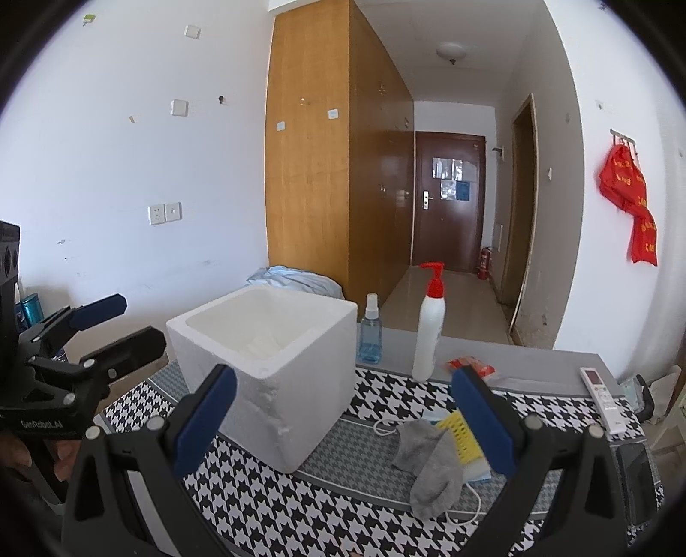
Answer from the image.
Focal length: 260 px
Of the face mask at 476,467 and point 223,268, the camera is farther from point 223,268.
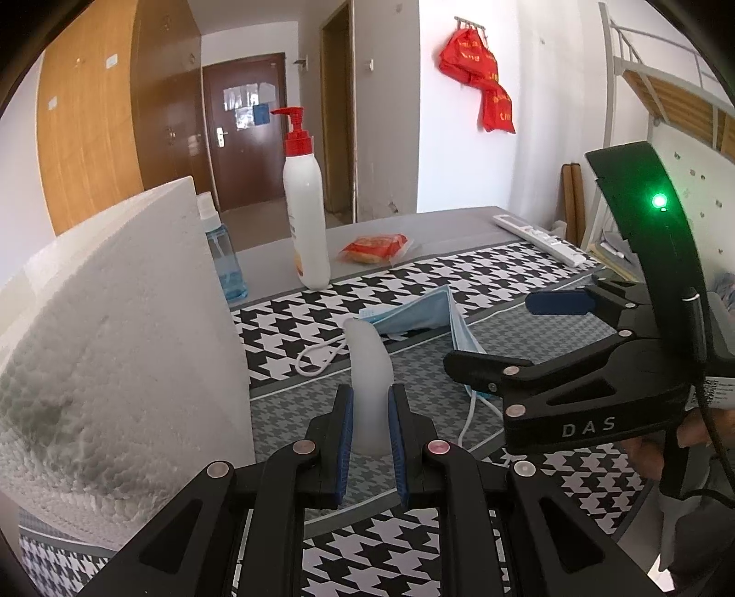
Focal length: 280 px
Of point 204,222 and the pale white foam strip at 368,368, the camera is farther from point 204,222.
